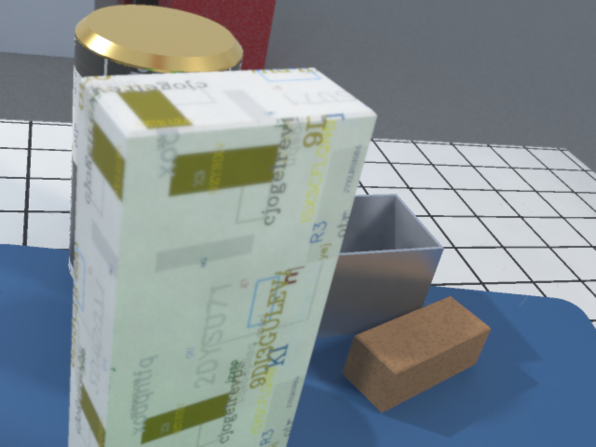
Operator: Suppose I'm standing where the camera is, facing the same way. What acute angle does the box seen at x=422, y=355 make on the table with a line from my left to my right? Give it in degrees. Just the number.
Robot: 38
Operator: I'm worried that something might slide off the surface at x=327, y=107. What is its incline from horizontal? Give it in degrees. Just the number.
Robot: 0
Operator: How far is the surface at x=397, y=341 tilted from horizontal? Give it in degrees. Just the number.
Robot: 0
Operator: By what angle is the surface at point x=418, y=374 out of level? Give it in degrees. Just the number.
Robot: 90
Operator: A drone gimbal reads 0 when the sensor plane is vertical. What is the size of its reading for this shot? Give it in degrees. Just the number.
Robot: 32
